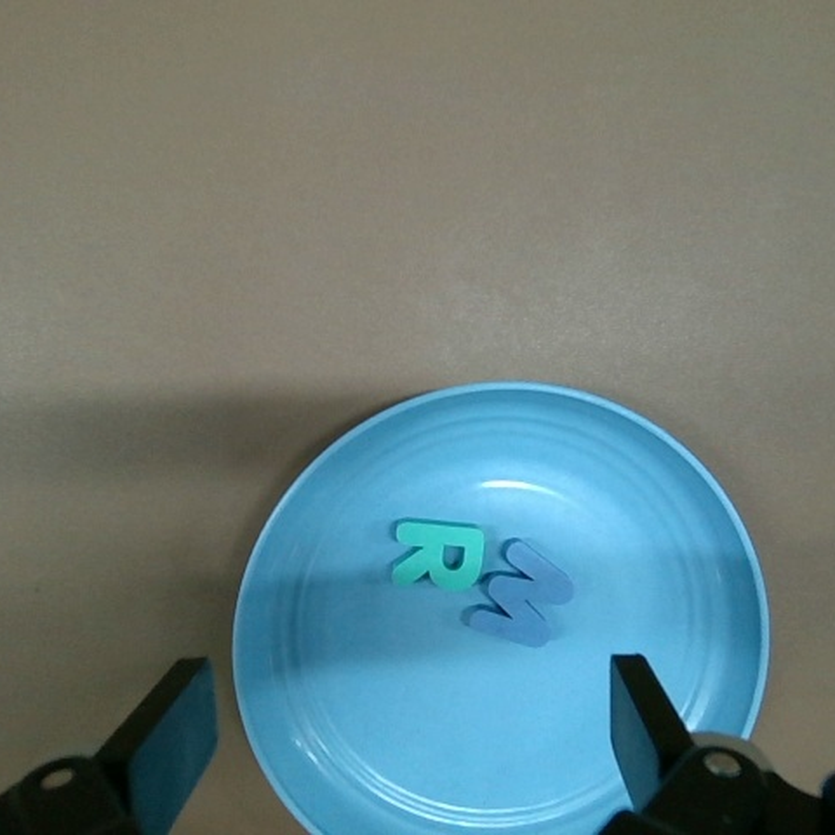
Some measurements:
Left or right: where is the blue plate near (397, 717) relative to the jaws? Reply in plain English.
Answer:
Easy: left.
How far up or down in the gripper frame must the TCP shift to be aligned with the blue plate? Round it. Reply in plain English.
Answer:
0.07 m down in the wrist view.
